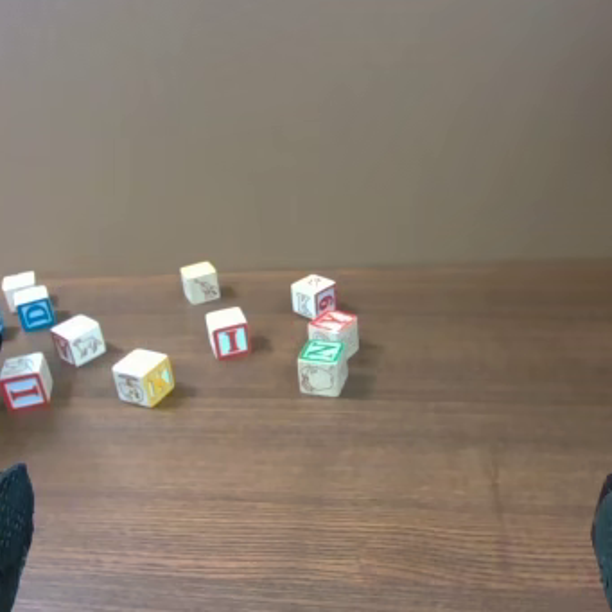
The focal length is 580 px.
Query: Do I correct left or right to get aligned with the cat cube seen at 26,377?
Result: left
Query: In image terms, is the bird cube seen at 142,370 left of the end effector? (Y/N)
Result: Y
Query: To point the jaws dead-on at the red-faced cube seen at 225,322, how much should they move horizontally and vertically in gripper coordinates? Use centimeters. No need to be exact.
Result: 8 cm left and 15 cm down
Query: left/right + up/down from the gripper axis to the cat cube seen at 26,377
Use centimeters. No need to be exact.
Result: 22 cm left and 17 cm down
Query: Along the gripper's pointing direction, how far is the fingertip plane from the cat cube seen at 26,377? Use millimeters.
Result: approximately 291 mm
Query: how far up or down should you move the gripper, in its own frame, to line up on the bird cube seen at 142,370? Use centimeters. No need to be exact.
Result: 16 cm down
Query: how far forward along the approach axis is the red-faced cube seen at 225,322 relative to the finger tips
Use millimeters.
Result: approximately 351 mm
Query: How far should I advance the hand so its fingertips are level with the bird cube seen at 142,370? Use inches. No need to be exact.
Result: approximately 11 in
